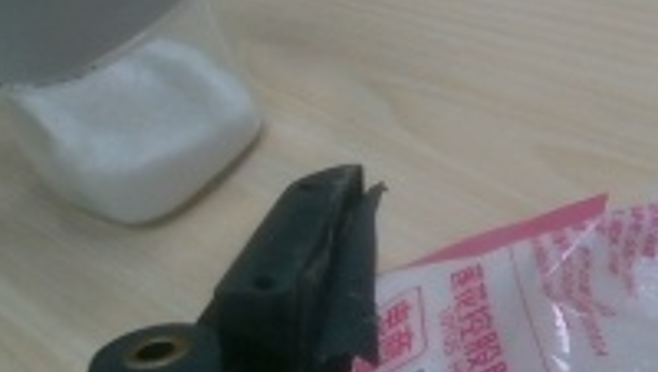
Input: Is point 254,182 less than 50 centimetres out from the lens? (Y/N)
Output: Y
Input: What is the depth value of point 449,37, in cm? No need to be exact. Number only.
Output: 31
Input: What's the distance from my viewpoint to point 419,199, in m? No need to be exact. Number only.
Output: 0.25
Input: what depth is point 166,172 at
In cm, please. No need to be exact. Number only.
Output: 26
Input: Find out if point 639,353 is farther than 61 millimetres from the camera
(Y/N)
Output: Y
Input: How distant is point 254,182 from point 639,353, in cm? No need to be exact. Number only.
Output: 17
